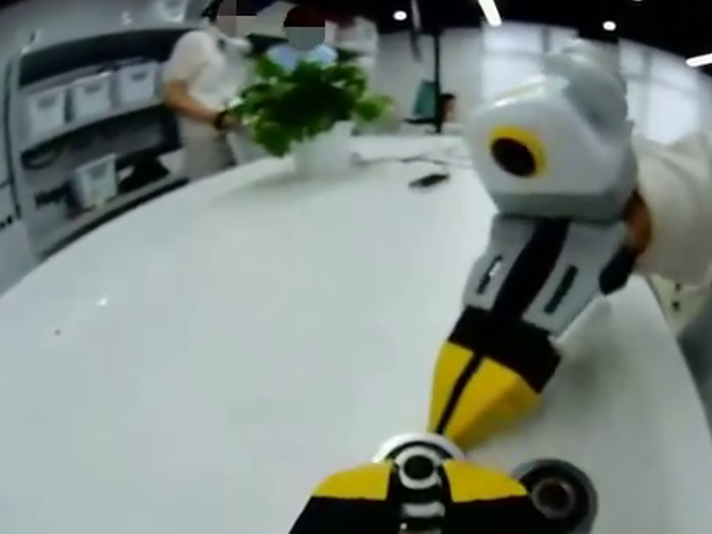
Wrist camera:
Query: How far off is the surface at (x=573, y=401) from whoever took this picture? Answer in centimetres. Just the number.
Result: 14.8
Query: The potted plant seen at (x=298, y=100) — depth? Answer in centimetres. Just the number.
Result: 64.8
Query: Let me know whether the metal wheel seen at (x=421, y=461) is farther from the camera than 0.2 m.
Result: No.
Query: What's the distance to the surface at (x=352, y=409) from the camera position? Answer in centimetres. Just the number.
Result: 17.0
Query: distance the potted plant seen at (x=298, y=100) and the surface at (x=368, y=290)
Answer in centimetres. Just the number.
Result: 54.1
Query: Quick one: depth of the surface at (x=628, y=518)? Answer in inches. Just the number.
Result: 3.1
